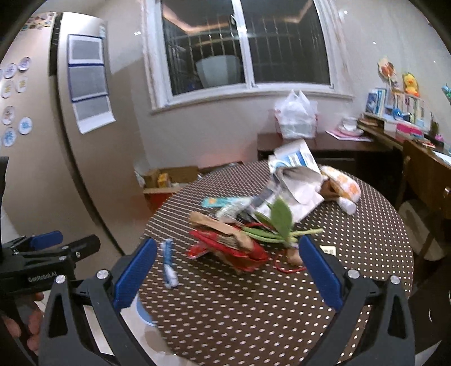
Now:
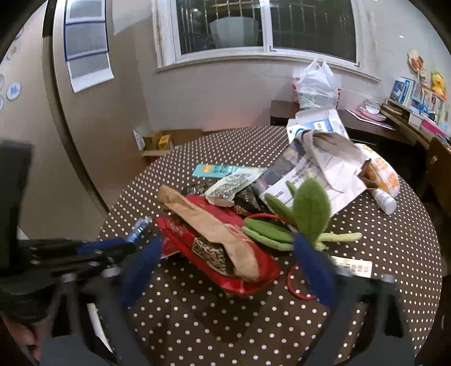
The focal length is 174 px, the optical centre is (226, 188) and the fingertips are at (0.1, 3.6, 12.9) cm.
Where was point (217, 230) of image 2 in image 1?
[229, 229]
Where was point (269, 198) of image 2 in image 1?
[257, 214]
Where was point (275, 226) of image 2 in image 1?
[262, 230]
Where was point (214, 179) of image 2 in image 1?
[218, 208]
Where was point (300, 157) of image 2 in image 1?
[277, 185]
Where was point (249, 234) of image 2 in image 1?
[246, 234]
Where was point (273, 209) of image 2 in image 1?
[260, 221]
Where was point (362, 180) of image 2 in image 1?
[321, 193]
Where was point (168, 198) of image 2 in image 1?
[198, 217]
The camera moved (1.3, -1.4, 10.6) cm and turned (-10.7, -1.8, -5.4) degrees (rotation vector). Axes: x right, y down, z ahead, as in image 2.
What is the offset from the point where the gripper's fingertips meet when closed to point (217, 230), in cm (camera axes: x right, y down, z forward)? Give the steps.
In image 1: (229, 229)
Lens distortion: too large to triangulate
Depth by eye ≈ 10.6 cm
Right of the camera = (x - centre x) · depth / focal length = (217 - 226) · 10.6 / 174 = -0.5 cm
Down from the camera = (y - centre y) · depth / focal length = (230 - 188) · 10.6 / 174 = 2.6 cm
From the fingertips = (right, down, depth) - fingertips = (-0.5, 2.6, 10.6) - (0.1, 3.6, 12.9) = (-0.6, -1.0, -2.3) cm
Between the fingers? maybe
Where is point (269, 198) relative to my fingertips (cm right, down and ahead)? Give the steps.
In image 1: (257, 214)
Lens distortion: too large to triangulate
Depth by eye ≈ 16.2 cm
Right of the camera = (x - centre x) · depth / focal length = (269 - 226) · 16.2 / 174 = 4.0 cm
Down from the camera = (y - centre y) · depth / focal length = (198 - 188) · 16.2 / 174 = 0.9 cm
From the fingertips = (right, down, depth) - fingertips = (4.0, 0.9, 16.2) - (0.1, 3.6, 12.9) = (3.9, -2.7, 3.3) cm
Between the fingers? no
